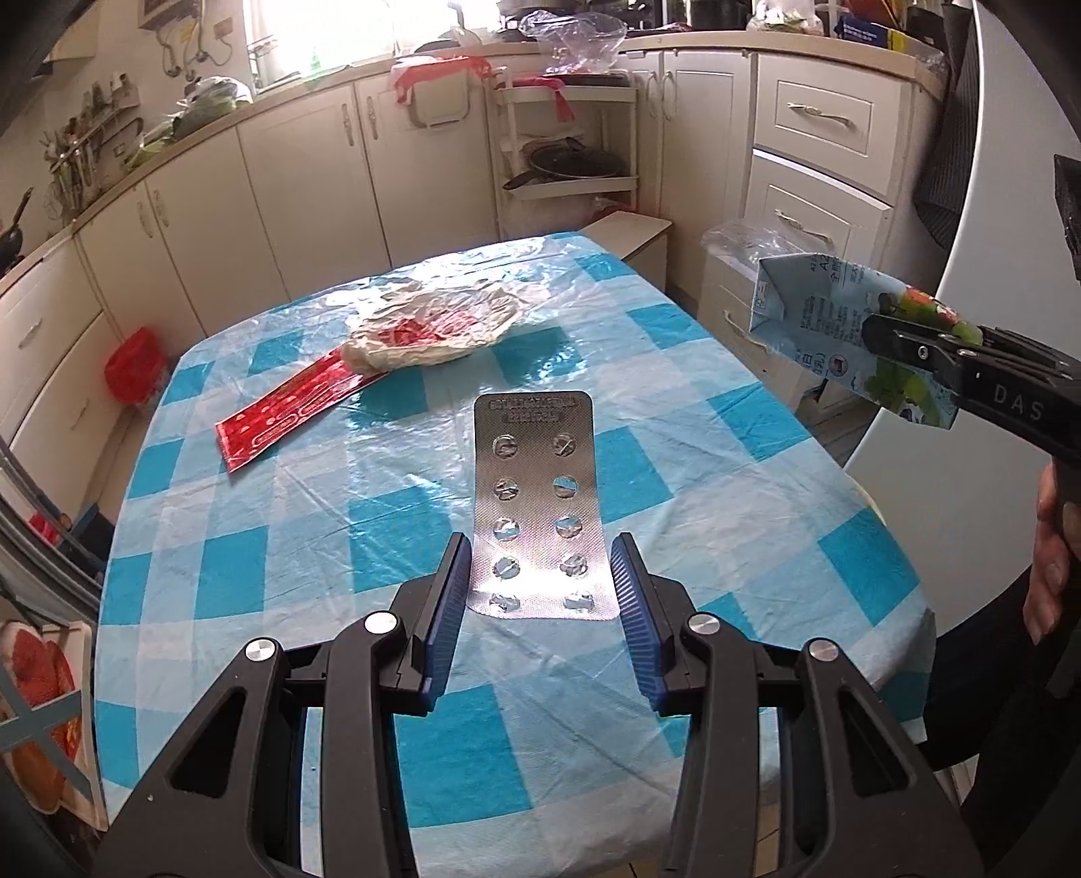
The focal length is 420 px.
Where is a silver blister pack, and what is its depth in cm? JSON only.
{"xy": [538, 535], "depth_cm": 13.2}
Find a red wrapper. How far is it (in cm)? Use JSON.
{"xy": [245, 434], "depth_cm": 25.3}
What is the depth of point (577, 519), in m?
0.14
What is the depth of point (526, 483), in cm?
14.2
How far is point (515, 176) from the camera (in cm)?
90.7
